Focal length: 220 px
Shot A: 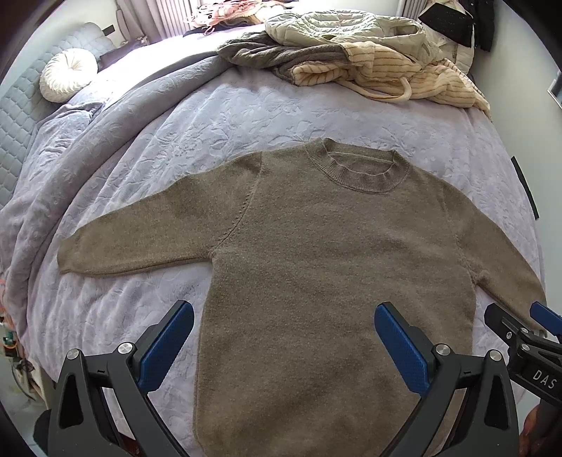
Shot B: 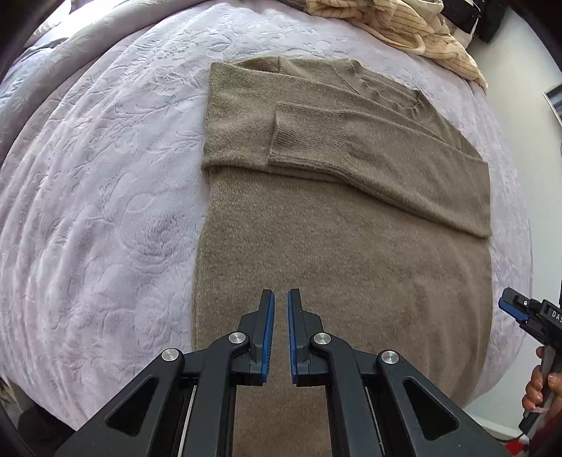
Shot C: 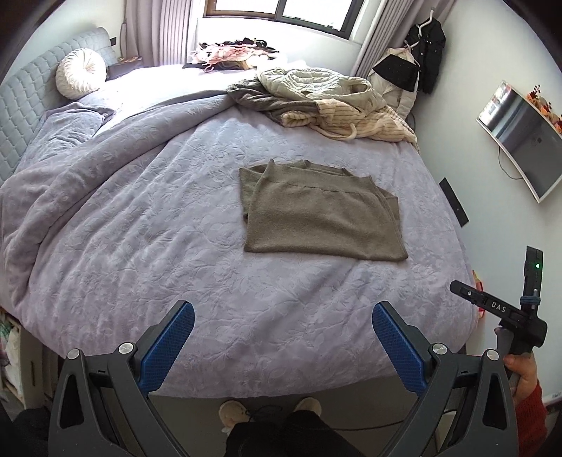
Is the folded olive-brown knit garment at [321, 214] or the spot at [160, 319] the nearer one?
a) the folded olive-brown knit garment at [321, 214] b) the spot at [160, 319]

b) the spot at [160, 319]

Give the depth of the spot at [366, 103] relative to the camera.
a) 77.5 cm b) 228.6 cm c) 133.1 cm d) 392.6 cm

a) 77.5 cm

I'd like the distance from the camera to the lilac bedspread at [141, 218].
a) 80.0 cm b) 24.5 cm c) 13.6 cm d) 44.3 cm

d) 44.3 cm

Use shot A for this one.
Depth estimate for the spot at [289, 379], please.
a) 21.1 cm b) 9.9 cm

a) 21.1 cm

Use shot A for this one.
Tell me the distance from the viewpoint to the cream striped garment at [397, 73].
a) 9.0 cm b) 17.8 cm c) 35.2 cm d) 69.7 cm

c) 35.2 cm

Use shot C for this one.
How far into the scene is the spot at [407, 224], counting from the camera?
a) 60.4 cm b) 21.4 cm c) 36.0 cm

a) 60.4 cm

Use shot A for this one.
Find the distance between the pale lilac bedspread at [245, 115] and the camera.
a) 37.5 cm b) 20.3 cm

a) 37.5 cm

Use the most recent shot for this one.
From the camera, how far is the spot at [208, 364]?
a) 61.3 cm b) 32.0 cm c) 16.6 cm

b) 32.0 cm

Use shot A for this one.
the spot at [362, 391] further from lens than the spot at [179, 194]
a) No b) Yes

a) No

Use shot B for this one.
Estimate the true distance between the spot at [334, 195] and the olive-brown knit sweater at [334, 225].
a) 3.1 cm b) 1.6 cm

a) 3.1 cm

